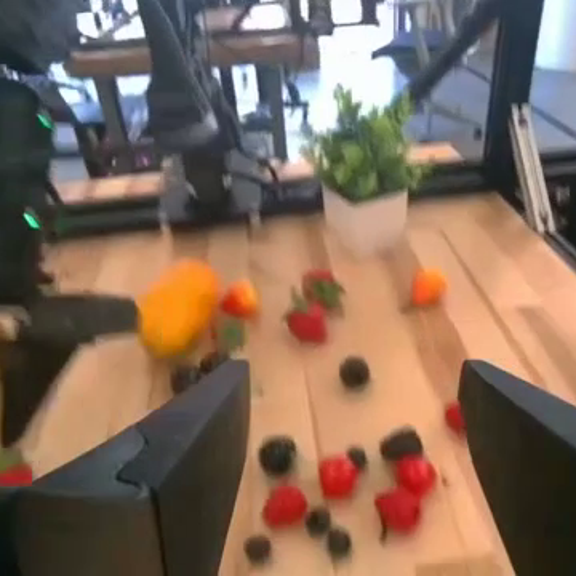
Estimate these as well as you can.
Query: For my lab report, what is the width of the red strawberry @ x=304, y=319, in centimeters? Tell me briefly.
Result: The red strawberry @ x=304, y=319 has a width of 3.5 centimeters.
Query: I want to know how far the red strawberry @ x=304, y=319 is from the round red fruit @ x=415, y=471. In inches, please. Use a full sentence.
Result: In the real scene, the red strawberry @ x=304, y=319 and the round red fruit @ x=415, y=471 are separated by 6.5 inches, point to point.
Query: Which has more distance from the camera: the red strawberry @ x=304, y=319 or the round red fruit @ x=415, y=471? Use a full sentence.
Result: Looking at the round red fruit @ x=415, y=471 and the red strawberry @ x=304, y=319, the one further back is the red strawberry.
